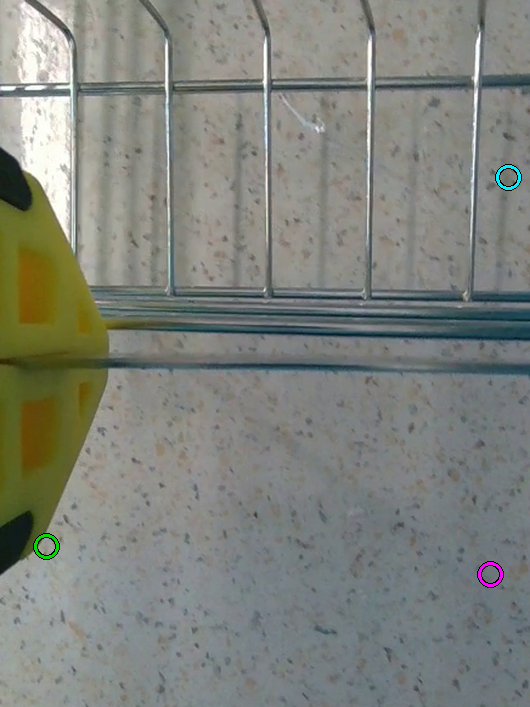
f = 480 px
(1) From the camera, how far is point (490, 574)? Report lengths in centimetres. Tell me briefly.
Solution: About 16.9 centimetres.
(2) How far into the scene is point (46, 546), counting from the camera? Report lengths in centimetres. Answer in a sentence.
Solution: The camera is 17.8 centimetres from point (46, 546).
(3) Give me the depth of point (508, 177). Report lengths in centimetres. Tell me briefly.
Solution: Around 16.4 centimetres.
